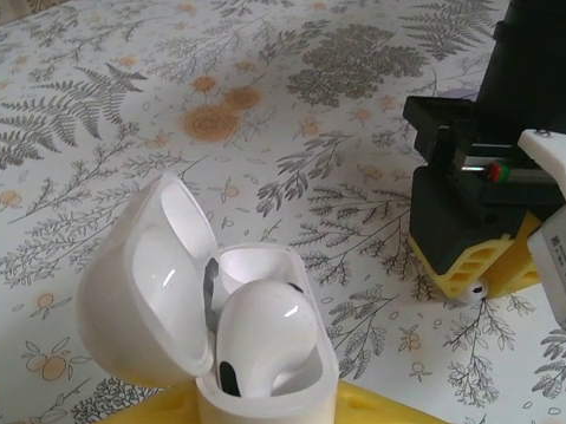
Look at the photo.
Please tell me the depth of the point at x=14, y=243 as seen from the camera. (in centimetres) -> about 27.0 centimetres
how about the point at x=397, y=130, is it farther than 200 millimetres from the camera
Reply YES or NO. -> YES
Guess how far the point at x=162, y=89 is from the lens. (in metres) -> about 0.389 metres
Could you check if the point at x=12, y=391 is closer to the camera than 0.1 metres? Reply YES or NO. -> NO
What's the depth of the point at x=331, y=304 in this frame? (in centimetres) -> about 25.4 centimetres
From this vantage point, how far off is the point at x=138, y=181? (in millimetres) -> about 312 millimetres
